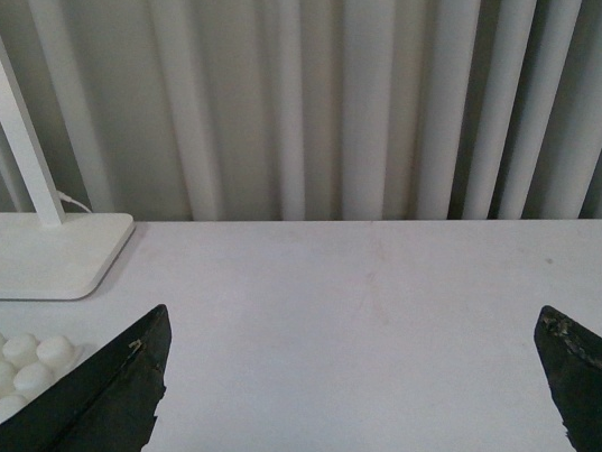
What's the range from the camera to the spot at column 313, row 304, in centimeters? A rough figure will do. 49
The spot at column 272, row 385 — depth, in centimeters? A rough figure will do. 40
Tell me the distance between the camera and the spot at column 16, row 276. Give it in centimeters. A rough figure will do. 52
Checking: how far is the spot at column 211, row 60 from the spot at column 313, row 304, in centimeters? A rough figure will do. 34
